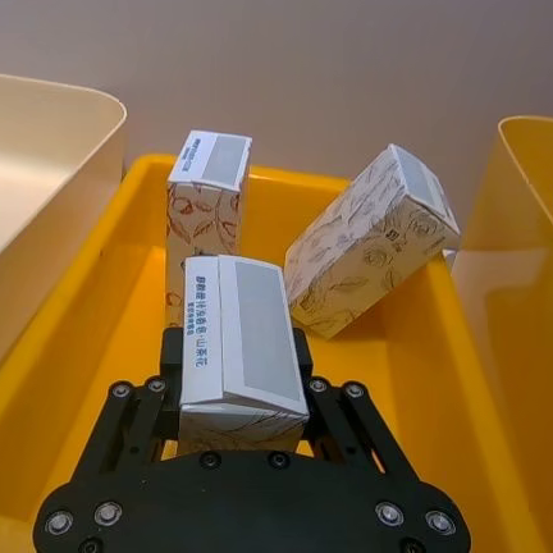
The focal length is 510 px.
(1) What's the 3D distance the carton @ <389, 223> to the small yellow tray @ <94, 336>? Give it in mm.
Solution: approx. 155 millimetres
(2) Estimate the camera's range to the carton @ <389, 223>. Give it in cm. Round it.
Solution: approx. 24 centimetres
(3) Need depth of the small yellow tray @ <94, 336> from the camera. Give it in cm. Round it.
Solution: approx. 25 centimetres
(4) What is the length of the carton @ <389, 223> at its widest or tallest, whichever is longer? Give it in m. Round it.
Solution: approx. 0.11 metres
